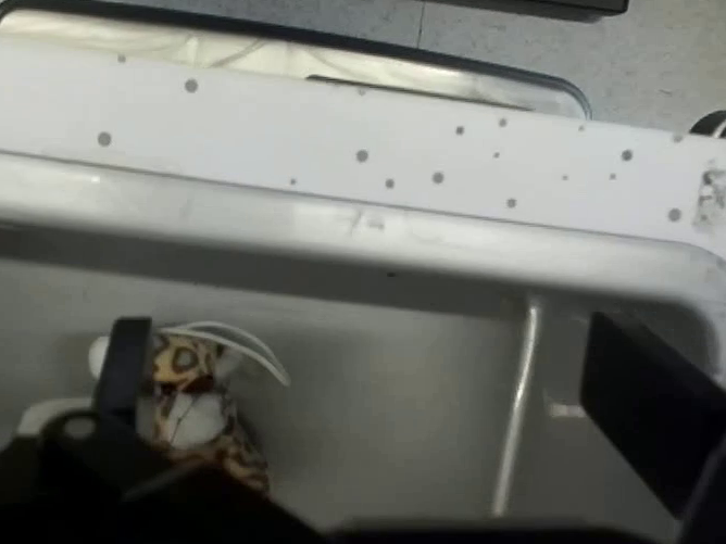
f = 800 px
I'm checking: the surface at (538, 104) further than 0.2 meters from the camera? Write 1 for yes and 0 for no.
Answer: 1
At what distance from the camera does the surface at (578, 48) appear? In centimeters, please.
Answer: I'd estimate 81.8 centimeters.
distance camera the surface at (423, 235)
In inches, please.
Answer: I'd say 7.4 inches.
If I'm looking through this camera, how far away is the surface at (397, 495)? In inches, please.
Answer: The depth is 10.5 inches.
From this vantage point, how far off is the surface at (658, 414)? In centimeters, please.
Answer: The depth is 13.6 centimeters.
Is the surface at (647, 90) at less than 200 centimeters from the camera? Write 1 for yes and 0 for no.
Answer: 1
